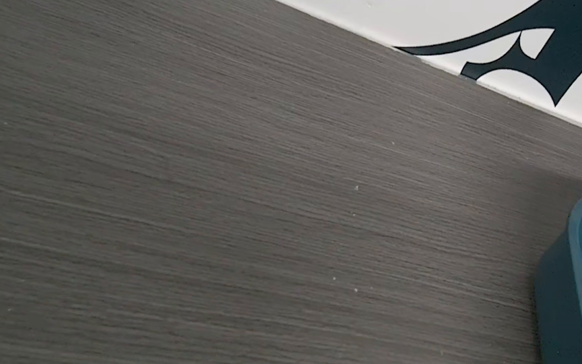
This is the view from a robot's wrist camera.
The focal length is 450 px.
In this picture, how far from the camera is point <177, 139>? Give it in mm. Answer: 333
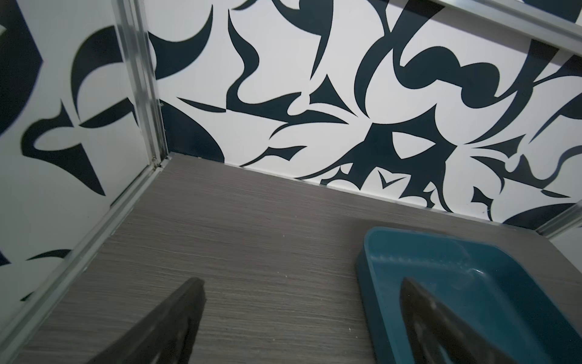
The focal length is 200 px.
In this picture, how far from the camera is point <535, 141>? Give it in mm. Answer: 503
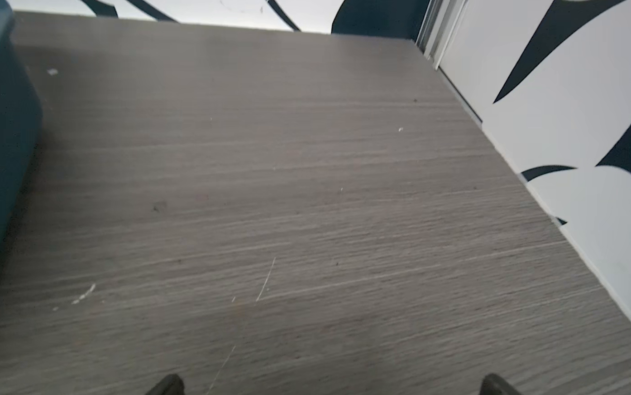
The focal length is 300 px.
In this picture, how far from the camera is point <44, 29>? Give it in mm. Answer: 340
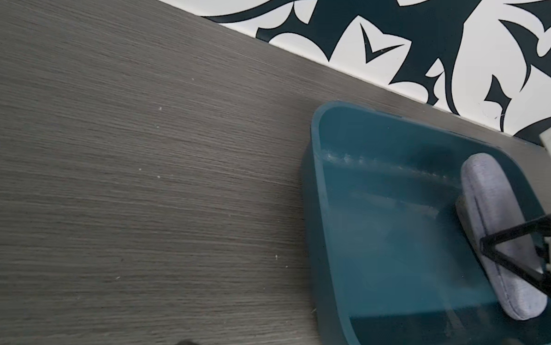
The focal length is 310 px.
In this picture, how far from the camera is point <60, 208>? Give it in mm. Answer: 260
